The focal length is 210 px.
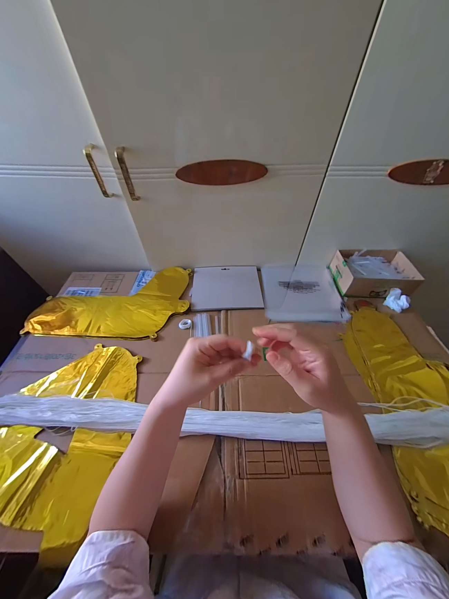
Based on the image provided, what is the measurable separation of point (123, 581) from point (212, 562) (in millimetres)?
259

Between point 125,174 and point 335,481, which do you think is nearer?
point 335,481

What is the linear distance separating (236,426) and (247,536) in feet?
0.460

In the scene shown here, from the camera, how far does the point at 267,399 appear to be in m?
0.419

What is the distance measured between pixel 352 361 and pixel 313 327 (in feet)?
0.363

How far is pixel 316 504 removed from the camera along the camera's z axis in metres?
0.330

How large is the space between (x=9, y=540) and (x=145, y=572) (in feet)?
0.722

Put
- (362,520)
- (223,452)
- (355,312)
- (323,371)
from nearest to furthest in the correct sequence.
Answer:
(323,371) → (362,520) → (223,452) → (355,312)

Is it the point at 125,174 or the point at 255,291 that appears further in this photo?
the point at 255,291

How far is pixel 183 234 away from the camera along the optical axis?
2.053 ft

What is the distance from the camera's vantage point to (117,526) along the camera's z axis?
24.7cm

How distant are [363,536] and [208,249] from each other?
0.644 m

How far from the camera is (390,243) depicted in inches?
27.95

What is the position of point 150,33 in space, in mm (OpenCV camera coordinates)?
(-170, -609, 481)

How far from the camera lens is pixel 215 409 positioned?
0.408 meters

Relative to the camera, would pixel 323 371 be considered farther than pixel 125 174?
No

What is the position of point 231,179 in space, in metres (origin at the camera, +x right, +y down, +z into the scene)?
(0.017, -0.272, 0.474)

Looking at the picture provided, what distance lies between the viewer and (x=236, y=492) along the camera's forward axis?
0.337m

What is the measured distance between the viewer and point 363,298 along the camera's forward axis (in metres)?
0.598

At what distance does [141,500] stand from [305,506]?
25.0 cm

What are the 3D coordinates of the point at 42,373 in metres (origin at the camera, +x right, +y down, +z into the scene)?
(-0.390, 0.159, 0.450)

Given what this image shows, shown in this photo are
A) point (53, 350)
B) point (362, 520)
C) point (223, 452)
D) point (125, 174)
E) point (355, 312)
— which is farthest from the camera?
point (355, 312)

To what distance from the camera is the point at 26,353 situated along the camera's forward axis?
495 mm
